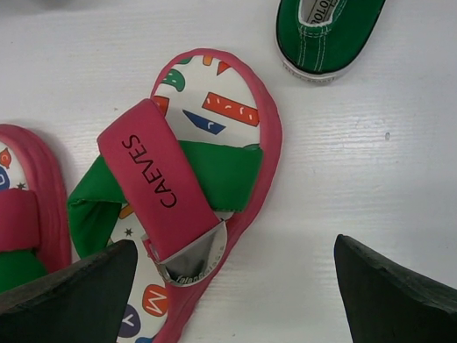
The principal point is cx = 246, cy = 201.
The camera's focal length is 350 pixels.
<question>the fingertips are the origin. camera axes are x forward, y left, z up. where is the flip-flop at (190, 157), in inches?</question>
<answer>[2.5, 1.1, 1.8]</answer>
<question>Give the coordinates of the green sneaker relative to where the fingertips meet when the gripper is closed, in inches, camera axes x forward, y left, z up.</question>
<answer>[1.6, -1.9, 4.6]</answer>
